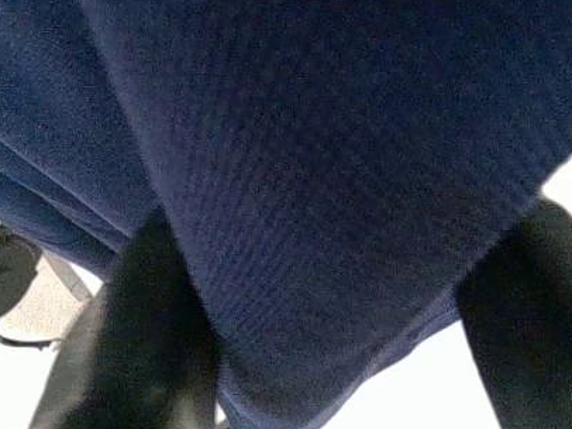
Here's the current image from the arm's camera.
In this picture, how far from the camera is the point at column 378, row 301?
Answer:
6.4 centimetres.
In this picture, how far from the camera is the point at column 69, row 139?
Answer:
9.6 centimetres.
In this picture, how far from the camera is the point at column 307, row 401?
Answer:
8.3 centimetres.
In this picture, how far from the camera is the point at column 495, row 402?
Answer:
7.3 centimetres.
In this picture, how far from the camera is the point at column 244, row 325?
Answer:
6.6 centimetres.
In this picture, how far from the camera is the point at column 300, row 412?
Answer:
8.8 centimetres.
